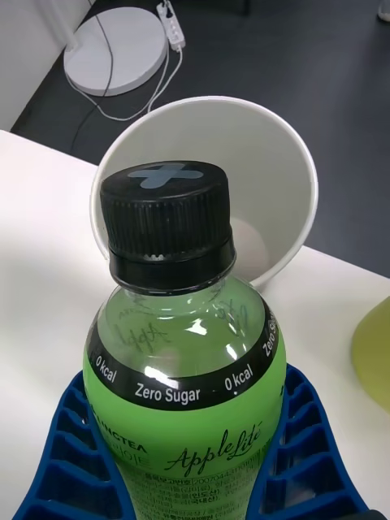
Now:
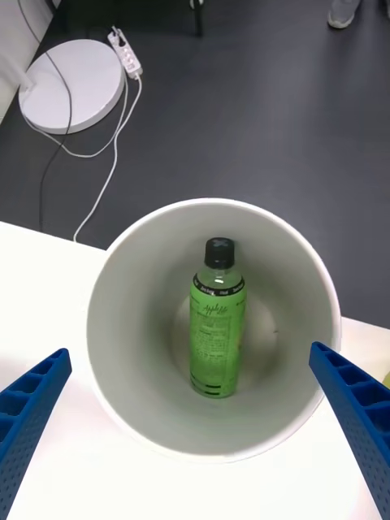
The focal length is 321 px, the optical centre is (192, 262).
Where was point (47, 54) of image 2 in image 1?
[97, 17]
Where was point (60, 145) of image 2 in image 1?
[96, 106]
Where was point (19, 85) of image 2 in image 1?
[65, 45]
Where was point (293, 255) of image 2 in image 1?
[286, 156]
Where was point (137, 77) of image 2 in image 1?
[179, 49]
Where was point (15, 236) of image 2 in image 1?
[44, 155]
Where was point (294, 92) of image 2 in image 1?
[331, 80]
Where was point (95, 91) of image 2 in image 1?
[137, 58]
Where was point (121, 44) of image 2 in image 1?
[168, 15]
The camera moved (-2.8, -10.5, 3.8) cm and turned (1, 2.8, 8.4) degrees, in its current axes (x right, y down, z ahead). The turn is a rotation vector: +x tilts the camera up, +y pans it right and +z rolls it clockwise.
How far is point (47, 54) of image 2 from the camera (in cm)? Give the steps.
Match in image 1: (97, 17)
Lens distortion: too large to triangulate
Depth by eye ≈ 167.8 cm
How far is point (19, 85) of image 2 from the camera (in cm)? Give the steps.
Match in image 1: (65, 45)
Lens distortion: too large to triangulate
Depth by eye ≈ 168.4 cm
